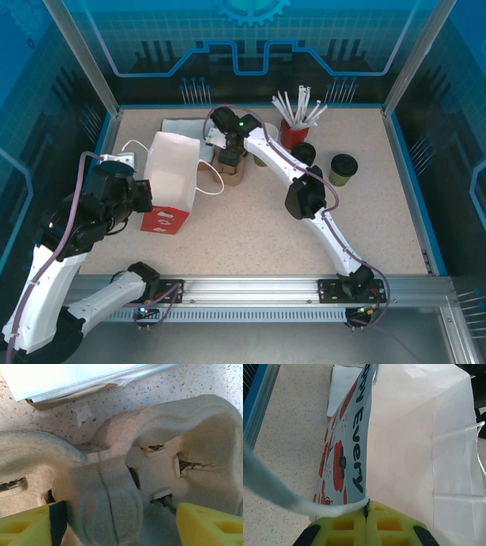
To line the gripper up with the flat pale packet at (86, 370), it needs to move 20 millimetres left.
